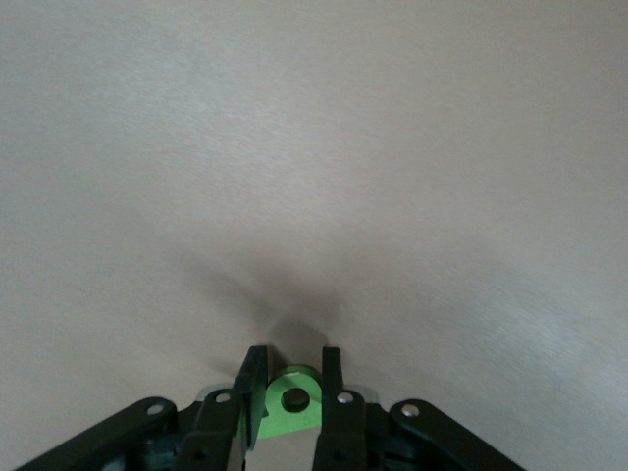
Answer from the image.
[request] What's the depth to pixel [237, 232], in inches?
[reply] About 6.3 in.
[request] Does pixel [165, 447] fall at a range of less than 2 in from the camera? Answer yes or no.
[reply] No.
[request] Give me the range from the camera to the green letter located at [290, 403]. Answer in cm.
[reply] About 15.4 cm.
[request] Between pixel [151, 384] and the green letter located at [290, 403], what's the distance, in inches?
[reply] About 2.5 in.
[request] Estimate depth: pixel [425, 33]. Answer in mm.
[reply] About 152 mm.
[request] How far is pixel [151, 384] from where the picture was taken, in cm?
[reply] About 16.5 cm.
